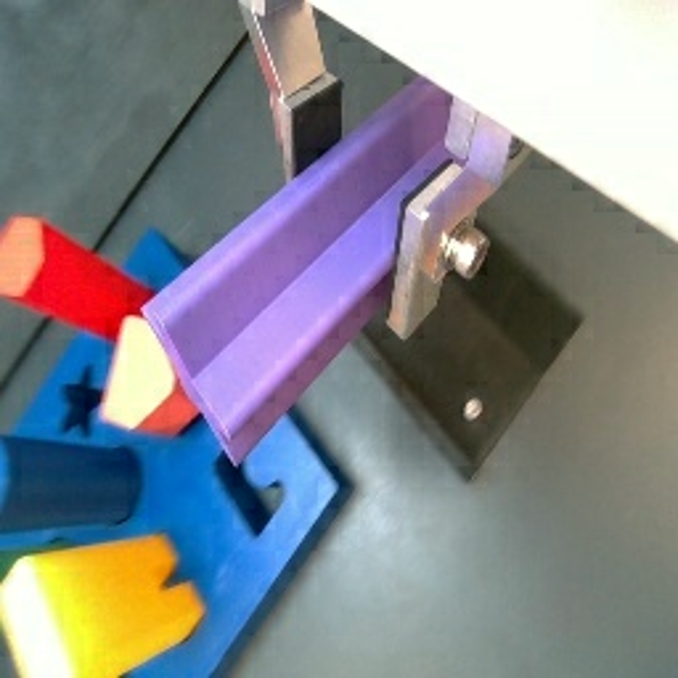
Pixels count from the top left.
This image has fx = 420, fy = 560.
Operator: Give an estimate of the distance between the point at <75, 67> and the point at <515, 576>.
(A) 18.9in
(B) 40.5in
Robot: (A)
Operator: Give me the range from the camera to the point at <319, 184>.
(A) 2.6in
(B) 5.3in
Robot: (B)
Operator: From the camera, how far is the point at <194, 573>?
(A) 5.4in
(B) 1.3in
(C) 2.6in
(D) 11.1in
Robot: (D)
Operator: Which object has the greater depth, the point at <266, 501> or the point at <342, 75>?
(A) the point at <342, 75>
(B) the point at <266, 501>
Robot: (A)
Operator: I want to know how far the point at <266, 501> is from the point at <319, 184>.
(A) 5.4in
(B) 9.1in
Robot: (B)
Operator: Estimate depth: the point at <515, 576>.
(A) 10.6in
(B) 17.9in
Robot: (A)
